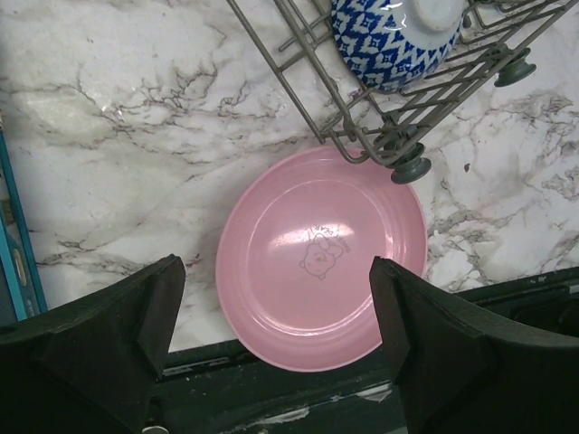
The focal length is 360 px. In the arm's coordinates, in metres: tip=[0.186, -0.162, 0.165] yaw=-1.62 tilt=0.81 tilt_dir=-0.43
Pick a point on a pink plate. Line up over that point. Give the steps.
Pink plate: at (306, 231)
Where the gripper would land: (216, 220)
Error right in the picture ≈ 0.079 m
Error up in the picture ≈ -0.012 m
Picture right, in the arm's axes = (cos(yaw), sin(yaw)) = (cos(-1.62), sin(-1.62)) = (-0.049, -0.999)
Picture up, in the arm's axes = (-sin(yaw), cos(yaw)) = (0.999, -0.049)
Move = error right × picture right + error up × picture up = 0.079 × (-0.049, -0.999) + (-0.012) × (0.999, -0.049) = (-0.016, -0.078) m
Target = tip + move = (0.186, -0.162) + (-0.016, -0.078) = (0.170, -0.240) m
Length of the move = √((-0.016)² + (-0.078)²) = 0.080 m
Lined up before moving (within 0.02 m)? 0.080 ≥ 0.02, so no
